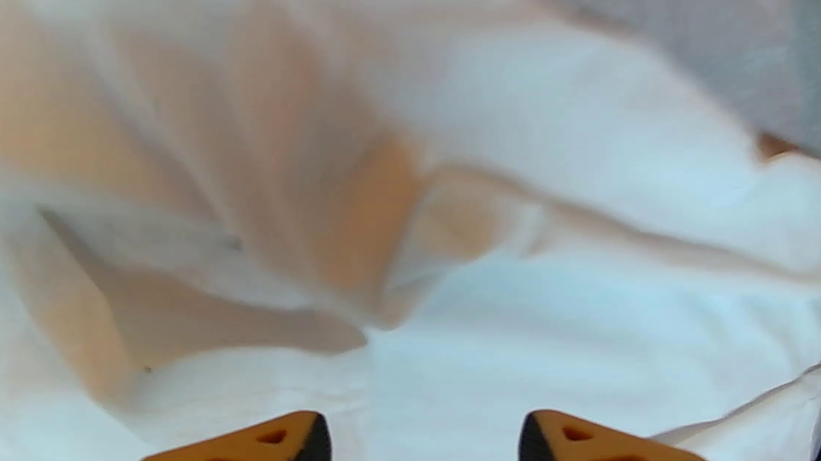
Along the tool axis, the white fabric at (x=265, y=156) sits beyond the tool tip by 7.2 cm.
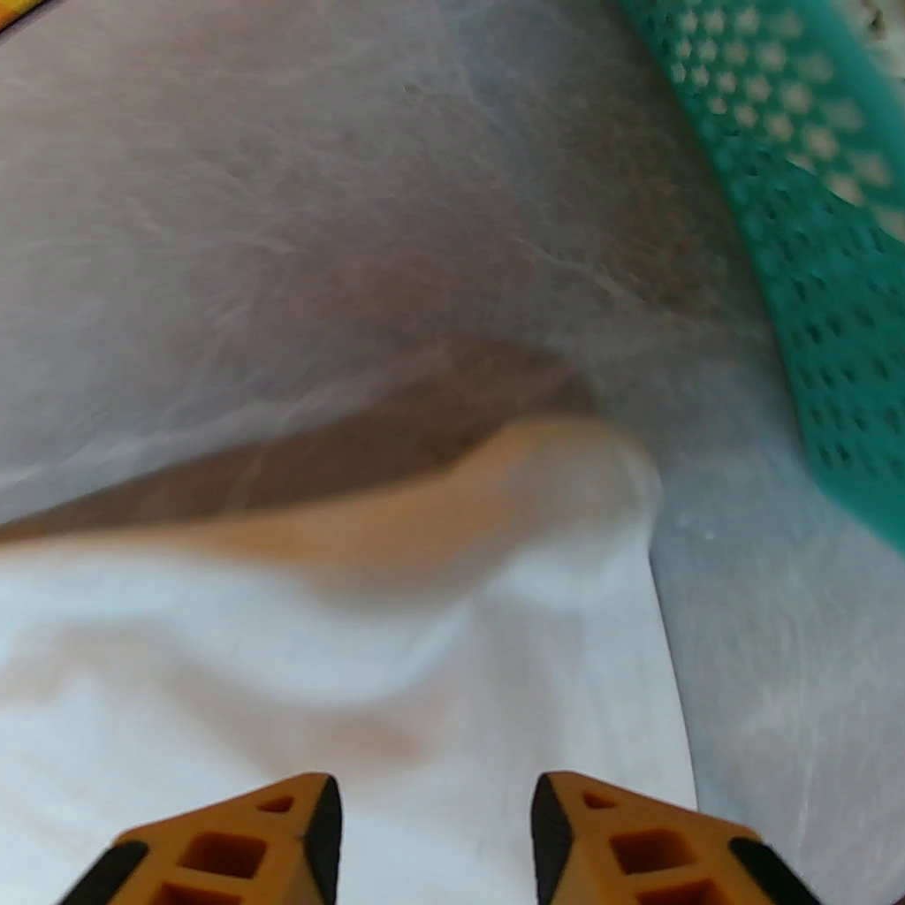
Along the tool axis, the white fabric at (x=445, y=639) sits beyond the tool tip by 6.1 cm.
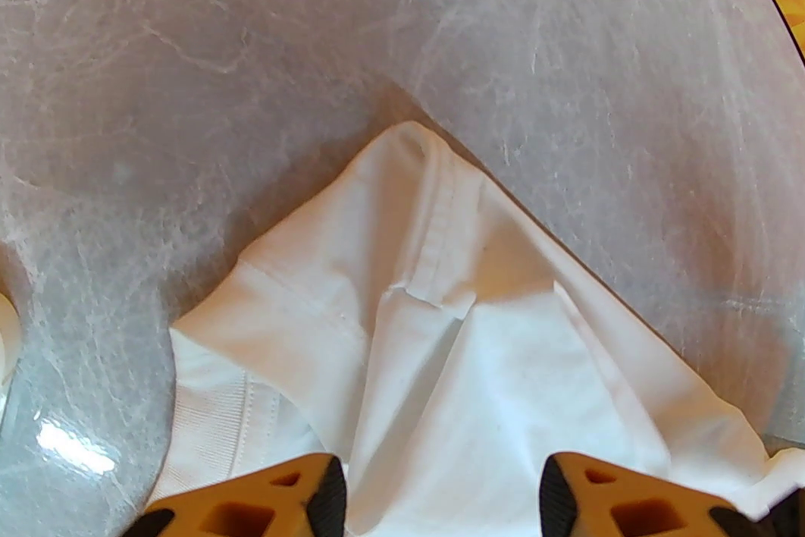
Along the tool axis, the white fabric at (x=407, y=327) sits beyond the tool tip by 5.7 cm.
